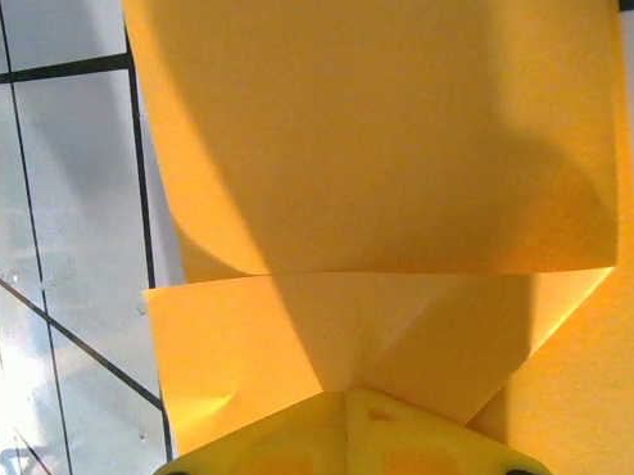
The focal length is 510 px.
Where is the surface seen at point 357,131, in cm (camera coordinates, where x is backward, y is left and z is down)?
(-8.0, -0.6, -1.7)

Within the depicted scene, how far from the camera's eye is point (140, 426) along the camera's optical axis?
0.559 ft

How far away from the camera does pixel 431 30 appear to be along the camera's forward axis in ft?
0.222

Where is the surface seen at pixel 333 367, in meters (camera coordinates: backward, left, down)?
(-0.094, -0.003, 0.024)

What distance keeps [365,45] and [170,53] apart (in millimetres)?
52

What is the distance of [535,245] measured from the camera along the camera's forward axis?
0.064 m

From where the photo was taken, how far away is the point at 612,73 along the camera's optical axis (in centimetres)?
5.4

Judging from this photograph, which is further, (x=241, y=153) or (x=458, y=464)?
(x=241, y=153)

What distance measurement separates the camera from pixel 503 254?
0.067 metres

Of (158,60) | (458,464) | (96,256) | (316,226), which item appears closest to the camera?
(458,464)

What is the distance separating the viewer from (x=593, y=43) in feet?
0.181

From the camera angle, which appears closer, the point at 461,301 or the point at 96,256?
the point at 461,301

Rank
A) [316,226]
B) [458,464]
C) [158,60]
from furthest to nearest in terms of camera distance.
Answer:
[158,60]
[316,226]
[458,464]

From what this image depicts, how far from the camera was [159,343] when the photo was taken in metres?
0.129

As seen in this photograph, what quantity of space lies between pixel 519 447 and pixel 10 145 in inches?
8.73

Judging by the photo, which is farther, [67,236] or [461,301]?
[67,236]

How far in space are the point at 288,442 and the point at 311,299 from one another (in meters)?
0.029

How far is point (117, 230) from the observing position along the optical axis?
0.507ft

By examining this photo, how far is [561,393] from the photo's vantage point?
0.065 metres

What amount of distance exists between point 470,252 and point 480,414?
25 millimetres

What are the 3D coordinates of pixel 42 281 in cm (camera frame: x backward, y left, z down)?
(-21.7, 11.6, 1.9)

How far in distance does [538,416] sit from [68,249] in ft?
0.561

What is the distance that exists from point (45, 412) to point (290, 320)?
0.216 meters
